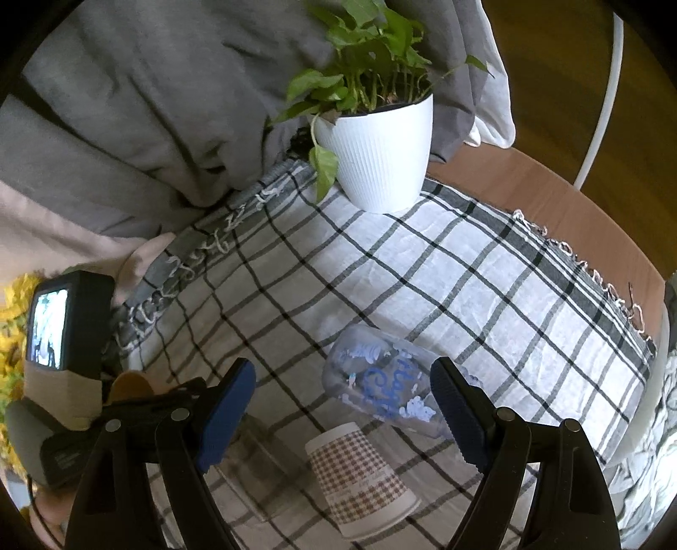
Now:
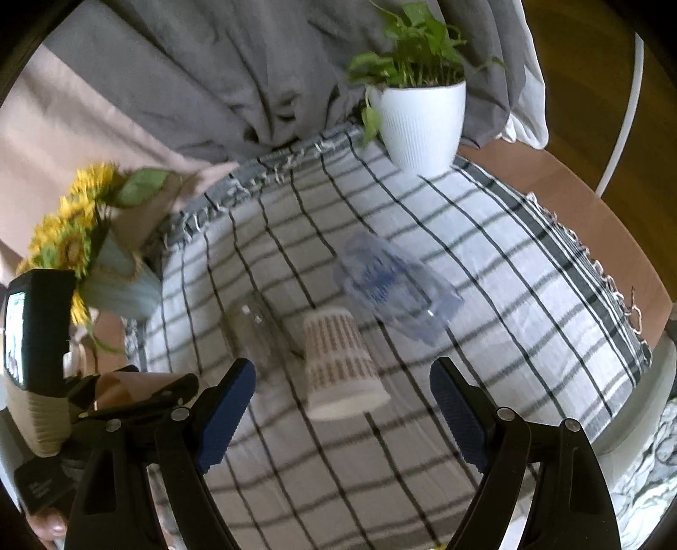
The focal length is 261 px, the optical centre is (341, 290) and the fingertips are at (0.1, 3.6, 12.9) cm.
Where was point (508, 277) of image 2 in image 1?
[515, 324]
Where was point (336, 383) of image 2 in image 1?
[364, 515]
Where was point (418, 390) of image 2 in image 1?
[446, 475]
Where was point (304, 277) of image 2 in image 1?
[283, 377]
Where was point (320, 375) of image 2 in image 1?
[344, 509]
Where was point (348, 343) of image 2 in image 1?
[364, 467]
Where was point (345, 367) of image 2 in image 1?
[370, 495]
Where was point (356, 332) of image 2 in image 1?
[368, 447]
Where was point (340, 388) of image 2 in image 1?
[371, 520]
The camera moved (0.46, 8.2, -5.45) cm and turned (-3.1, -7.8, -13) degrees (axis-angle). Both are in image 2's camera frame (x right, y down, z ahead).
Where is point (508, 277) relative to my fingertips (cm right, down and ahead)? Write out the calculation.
Same point in image 1: (515, 324)
Lens distortion: too large to triangulate
Estimated depth ≈ 25.7 cm
Right of the camera ≈ 19.4 cm
Down from the camera ≈ -1.5 cm
From the fingertips = (right, down, depth) - fingertips = (19.4, -1.5, 25.7) - (0.1, 3.6, 12.9) = (19.3, -5.1, 12.8) cm
Between the fingers? no
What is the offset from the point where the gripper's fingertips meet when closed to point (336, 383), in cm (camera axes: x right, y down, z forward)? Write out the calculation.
Same point in image 1: (364, 515)
Lens distortion: too large to triangulate
Estimated depth ≈ 19.4 cm
Right of the camera ≈ -0.4 cm
Down from the camera ≈ 7.2 cm
From the fingertips = (right, down, depth) - fingertips = (-0.4, 7.2, 19.4) - (0.1, 3.6, 12.9) = (-0.5, 3.6, 6.5) cm
Between the fingers? no
